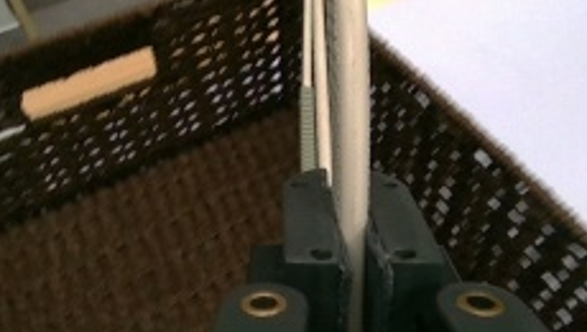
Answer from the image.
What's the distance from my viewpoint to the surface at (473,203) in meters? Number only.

0.26

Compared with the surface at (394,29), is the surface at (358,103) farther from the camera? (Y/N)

N

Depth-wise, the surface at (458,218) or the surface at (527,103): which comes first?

surface at (458,218)

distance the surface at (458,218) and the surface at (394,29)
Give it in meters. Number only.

0.25

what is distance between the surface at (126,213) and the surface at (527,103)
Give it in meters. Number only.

0.31

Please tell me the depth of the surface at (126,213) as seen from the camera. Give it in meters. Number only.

0.36

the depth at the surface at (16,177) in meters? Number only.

0.34

